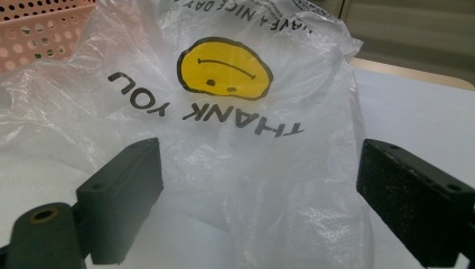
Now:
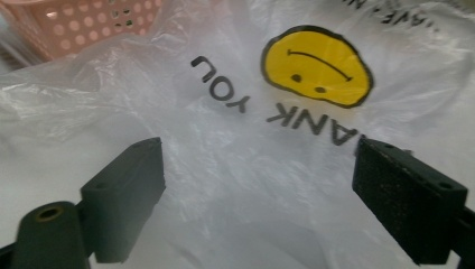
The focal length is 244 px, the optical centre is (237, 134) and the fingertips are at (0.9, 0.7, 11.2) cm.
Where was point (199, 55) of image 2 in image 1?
[117, 71]
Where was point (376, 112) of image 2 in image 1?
[275, 99]
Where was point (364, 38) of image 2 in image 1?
[260, 43]
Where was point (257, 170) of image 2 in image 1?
[170, 157]
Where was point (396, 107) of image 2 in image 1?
[288, 92]
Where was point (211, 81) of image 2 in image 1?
[130, 92]
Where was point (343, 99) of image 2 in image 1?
[250, 93]
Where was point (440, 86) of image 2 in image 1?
[319, 72]
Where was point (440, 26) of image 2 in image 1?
[313, 28]
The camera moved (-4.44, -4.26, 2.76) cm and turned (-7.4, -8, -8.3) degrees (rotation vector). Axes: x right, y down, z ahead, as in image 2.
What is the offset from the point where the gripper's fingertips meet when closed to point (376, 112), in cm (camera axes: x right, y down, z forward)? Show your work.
Same point in image 1: (275, 99)
Lens distortion: small
Without the rotation = (275, 99) rotated by (7.4, 8, 8.3) degrees = (320, 73)
Shift in x = 320 - 376 = -56 px
Pixels from centre = 320 - 237 = 83 px
Depth = (focal length * move right - pixels from centre * move ahead) / shift = (244 * (-4.44) - 83 * 2.76) / (-56) = (-1083.36 - 229.08) / (-56) = -1312.44 / (-56) = 23.4 cm
Right of the camera: about 13.5 cm
Down from the camera: about -2.1 cm
Offset = (right, down, depth) - fingertips = (13.5, -2.1, 23.4) - (0.9, 0.7, 11.2) = (12.6, -2.8, 12.2) cm
Between the fingers? no
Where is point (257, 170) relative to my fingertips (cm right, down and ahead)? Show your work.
Same point in image 1: (170, 157)
Lens distortion: small
Without the rotation = (170, 157) rotated by (7.4, 8, 8.3) degrees = (205, 118)
Shift in x = 205 - 257 = -52 px
Pixels from centre = 205 - 237 = -32 px
Depth = (focal length * move right - pixels from centre * move ahead) / shift = (244 * (-4.44) - (-32) * 2.76) / (-52) = (-1083.36 - (-88.32)) / (-52) = -995.04 / (-52) = 19.1 cm
Right of the camera = (x - centre x) * depth / focal length = (257 - 237) * 19.1 / 244 = 1.6 cm
Down from the camera = (y - centre y) * depth / focal length = (170 - 134) * 19.1 / 244 = 2.8 cm
Offset = (right, down, depth) - fingertips = (1.6, 2.8, 19.1) - (0.9, 0.7, 11.2) = (0.7, 2.1, 7.9) cm
Between the fingers? no
